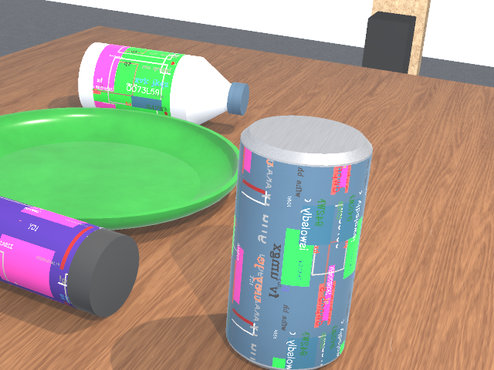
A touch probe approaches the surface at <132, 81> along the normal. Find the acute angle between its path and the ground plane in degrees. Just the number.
19
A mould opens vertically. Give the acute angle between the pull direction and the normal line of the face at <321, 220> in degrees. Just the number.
90
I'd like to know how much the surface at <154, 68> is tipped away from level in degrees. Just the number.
45
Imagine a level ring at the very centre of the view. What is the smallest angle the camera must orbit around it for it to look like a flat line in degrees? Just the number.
22
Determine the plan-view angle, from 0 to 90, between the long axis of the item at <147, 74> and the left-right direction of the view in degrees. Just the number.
15
